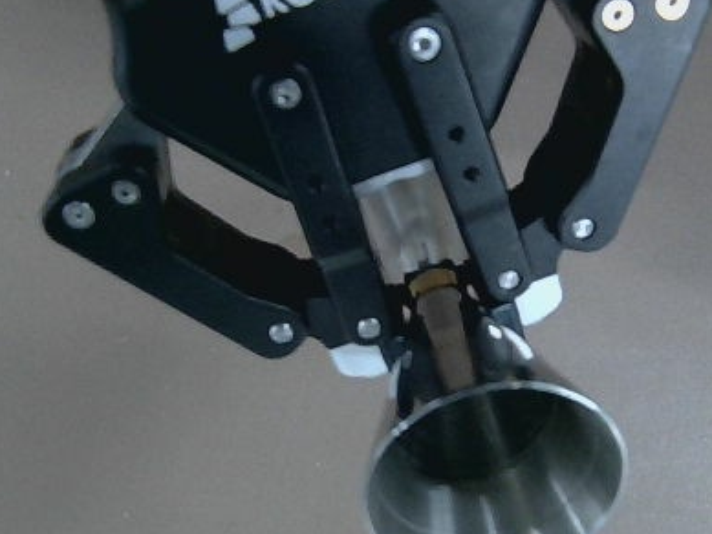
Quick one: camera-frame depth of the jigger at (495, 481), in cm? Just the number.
17.0
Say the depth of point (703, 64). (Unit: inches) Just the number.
13.2
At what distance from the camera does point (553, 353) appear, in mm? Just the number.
364
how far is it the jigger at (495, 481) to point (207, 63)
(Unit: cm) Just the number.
9.8
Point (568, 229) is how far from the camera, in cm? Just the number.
17.5
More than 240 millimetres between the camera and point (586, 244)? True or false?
false
